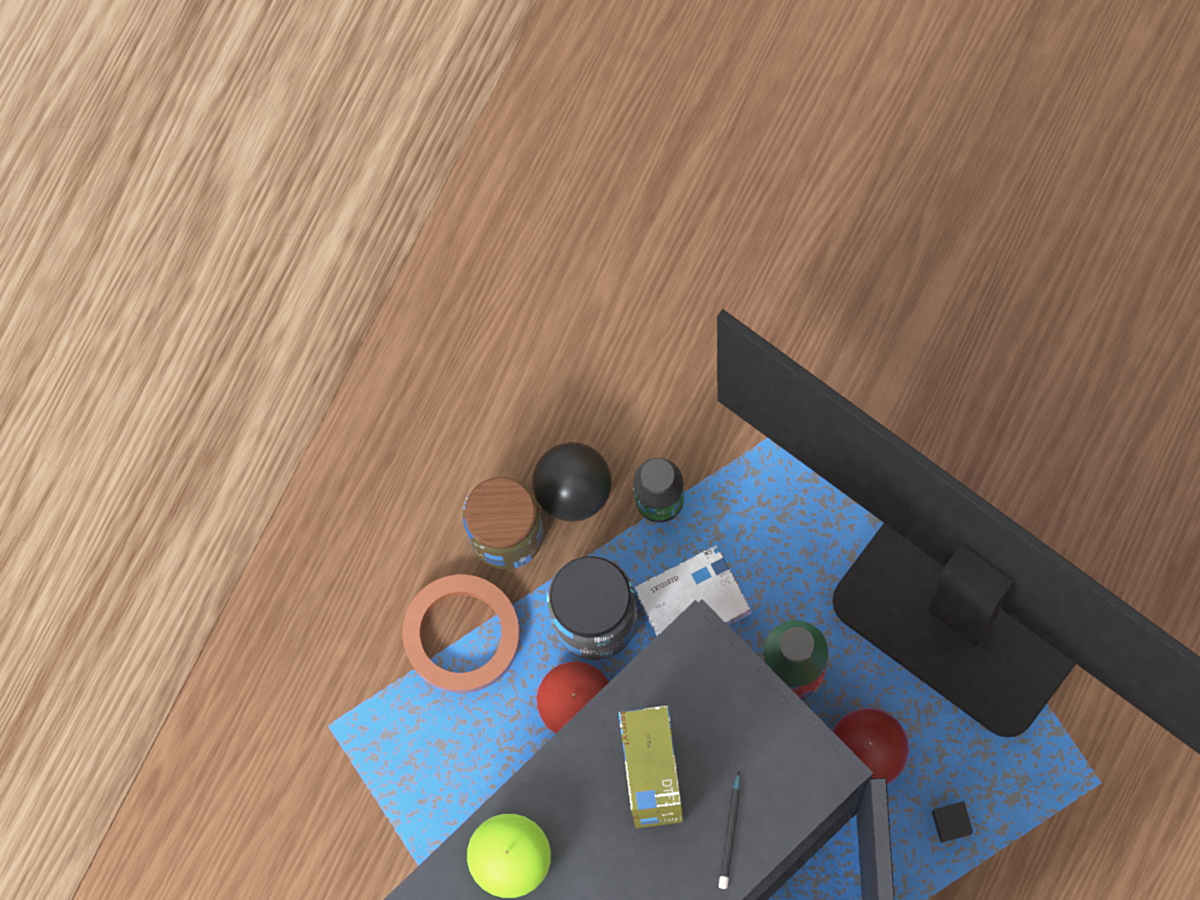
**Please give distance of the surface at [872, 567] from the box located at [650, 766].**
~0.58 metres

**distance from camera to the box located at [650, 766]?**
~3.20 metres

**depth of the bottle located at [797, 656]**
~3.54 metres

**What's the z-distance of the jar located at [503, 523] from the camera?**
~3.63 metres

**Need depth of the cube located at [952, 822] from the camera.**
~3.66 metres

